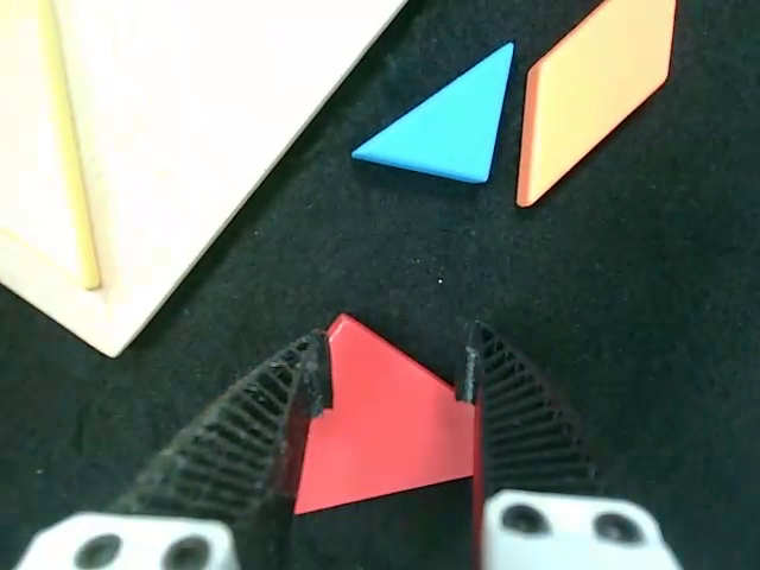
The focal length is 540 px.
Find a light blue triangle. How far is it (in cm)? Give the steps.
Position in the image: (445, 125)
Endpoints: (430, 97), (487, 179)
Span in the image = √((487 − 430)² + (179 − 97)²) = 100 px
True span ≈ 2.4 cm
Distance = focal length × true span / span in the image = 540 × 2.4 / 100 = 13.0 cm
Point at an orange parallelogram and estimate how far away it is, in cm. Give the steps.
Position in the image: (594, 89)
Endpoints: (549, 51), (617, 125)
Span in the image = √((617 − 549)² + (125 − 51)²) = 100 px
True span ≈ 2.6 cm
Distance = focal length × true span / span in the image = 540 × 2.6 / 100 = 14.0 cm
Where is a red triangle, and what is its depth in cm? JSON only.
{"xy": [380, 434], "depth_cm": 14.2}
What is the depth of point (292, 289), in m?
0.139
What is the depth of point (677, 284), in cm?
15.5
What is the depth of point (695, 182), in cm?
15.2
